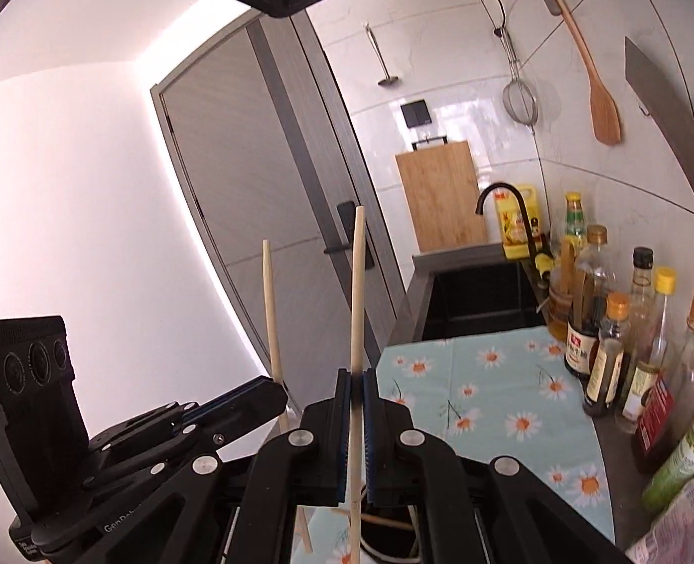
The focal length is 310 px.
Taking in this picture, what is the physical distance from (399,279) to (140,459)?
1.15 m

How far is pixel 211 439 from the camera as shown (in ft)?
0.36

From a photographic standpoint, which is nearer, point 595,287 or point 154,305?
point 595,287

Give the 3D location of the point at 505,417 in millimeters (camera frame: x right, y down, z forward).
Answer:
(254, 213, 407)

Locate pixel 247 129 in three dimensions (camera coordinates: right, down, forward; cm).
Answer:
(-41.7, -64.6, 113.0)

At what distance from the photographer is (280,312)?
1.50 meters

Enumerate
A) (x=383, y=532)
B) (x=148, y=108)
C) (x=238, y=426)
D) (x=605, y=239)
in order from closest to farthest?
1. (x=238, y=426)
2. (x=383, y=532)
3. (x=605, y=239)
4. (x=148, y=108)

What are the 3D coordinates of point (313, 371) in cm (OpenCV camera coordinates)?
(-18.4, 48.5, 161.4)

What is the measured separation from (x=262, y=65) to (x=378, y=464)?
1344 millimetres

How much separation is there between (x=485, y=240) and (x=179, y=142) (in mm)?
1447

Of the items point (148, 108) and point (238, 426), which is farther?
point (148, 108)

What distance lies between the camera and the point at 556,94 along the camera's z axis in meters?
0.47

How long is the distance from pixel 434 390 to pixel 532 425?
203mm

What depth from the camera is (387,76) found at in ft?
2.83

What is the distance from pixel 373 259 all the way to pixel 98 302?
1.16 metres

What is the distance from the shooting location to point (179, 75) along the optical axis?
3.538 ft

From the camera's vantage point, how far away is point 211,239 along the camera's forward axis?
1.44 metres

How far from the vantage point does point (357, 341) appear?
0.421ft

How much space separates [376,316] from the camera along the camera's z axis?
1.32 metres

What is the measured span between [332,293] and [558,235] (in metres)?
0.94

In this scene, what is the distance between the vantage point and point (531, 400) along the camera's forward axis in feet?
1.35

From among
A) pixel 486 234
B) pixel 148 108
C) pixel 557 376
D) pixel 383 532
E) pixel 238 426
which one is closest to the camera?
pixel 238 426

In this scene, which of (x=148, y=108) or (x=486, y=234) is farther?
(x=148, y=108)
